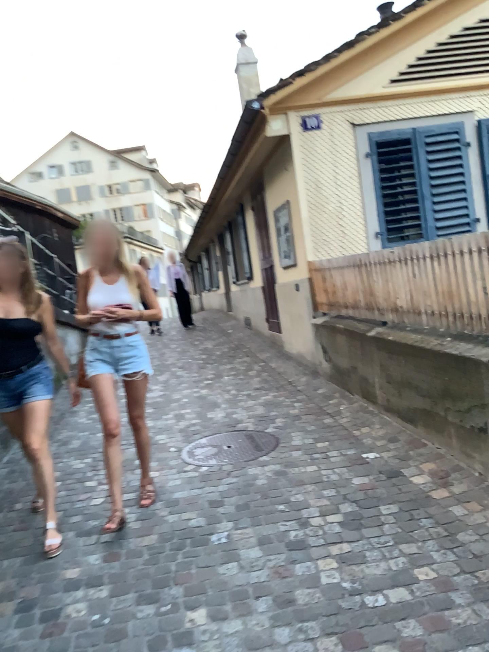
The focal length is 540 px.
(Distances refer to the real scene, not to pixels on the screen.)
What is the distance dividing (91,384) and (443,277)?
7.17 ft

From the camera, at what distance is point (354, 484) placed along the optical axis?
123 inches

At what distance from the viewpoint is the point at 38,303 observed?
10.2 ft

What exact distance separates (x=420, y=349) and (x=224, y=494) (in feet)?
5.04

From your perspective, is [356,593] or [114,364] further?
[114,364]

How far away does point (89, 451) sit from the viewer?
424cm

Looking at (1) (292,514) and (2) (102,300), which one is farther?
(2) (102,300)

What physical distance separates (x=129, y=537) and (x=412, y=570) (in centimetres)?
139

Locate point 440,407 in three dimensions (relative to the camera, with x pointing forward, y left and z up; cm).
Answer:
(340, -123, -55)

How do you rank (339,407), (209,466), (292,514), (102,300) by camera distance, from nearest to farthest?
(292,514), (102,300), (209,466), (339,407)

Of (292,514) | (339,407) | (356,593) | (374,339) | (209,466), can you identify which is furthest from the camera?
(339,407)

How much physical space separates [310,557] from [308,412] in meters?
2.27

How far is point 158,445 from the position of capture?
166 inches

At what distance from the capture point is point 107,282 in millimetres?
3146

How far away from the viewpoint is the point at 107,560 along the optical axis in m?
2.59

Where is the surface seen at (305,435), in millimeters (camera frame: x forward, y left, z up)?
(4094, -469, -879)

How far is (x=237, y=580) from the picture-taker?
2.32 m

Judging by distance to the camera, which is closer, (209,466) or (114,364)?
(114,364)

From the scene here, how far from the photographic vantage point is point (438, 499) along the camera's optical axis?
2838 millimetres

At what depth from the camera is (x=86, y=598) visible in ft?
7.56

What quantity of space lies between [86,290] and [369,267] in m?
2.20

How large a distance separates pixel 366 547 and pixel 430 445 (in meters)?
1.26

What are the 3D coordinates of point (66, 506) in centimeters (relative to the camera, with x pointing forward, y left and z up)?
(324, 106, -112)
